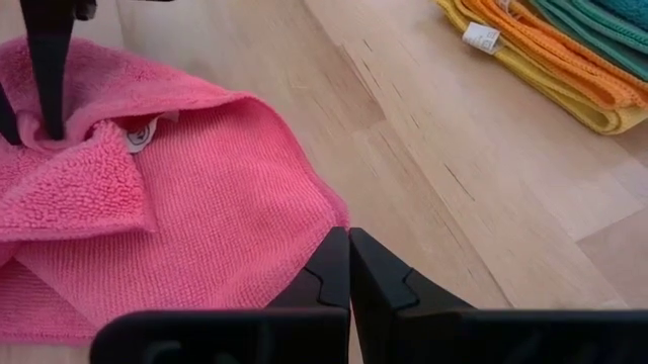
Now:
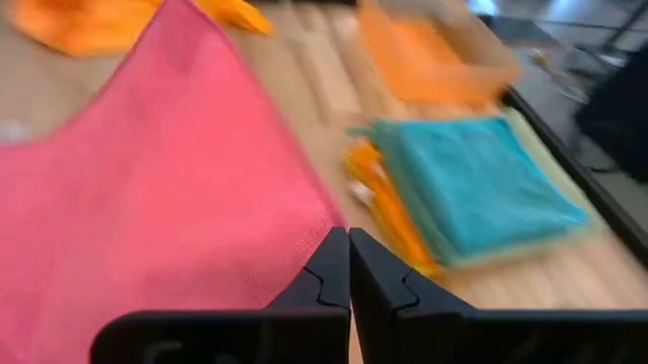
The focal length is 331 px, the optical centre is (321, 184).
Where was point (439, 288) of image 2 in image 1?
on the gripper
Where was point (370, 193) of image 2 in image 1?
[494, 34]
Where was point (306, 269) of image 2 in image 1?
on the gripper
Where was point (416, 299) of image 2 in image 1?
on the gripper
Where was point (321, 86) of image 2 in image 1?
out of view
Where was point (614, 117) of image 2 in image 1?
out of view
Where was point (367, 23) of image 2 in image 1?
out of view
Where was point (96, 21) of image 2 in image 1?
out of view
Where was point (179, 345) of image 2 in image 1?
on the gripper
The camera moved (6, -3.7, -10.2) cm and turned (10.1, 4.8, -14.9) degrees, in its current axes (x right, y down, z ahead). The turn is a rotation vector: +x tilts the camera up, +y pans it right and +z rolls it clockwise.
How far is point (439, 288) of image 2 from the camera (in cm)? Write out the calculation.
Same point in image 1: it moves with the camera, so can't triangulate
Depth ≈ 6.7 cm
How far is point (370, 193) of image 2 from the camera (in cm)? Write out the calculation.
Same point in image 1: (494, 34)
Lens distortion: small
Without the rotation = (494, 34) rotated by (-10.1, -4.8, 14.9) degrees = (475, 144)
Disparity in x = 475 − 370 = 105 px
Pixels from centre = 475 − 321 = 154 px
Depth = (focal length × move right − pixels from centre × move ahead) ÷ disparity = (331 × 6 − 154 × (-10.2)) ÷ 105 = (1986 − (-1570.8)) ÷ 105 = 3556.8 ÷ 105 = 33.9 cm
